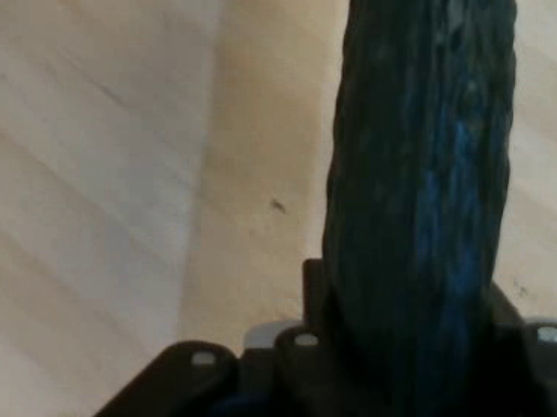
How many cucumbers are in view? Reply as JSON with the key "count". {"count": 1}
What is the depth value of point 194,329? It's roughly 0.280 meters from the lens.
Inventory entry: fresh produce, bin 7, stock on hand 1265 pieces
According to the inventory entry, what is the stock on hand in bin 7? 1265 pieces
Verify: the cucumber seen at 428,95 has smaller depth from the camera than the spot seen at 47,140. yes
At what distance from the camera does point 8,72 appear? It's roughly 0.290 meters from the lens.
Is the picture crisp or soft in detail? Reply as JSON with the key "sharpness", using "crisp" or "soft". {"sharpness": "soft"}
I'd like the distance from the camera to point 415,152. I'd say 0.142 meters.
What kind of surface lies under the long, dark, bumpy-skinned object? A pale wooden surface
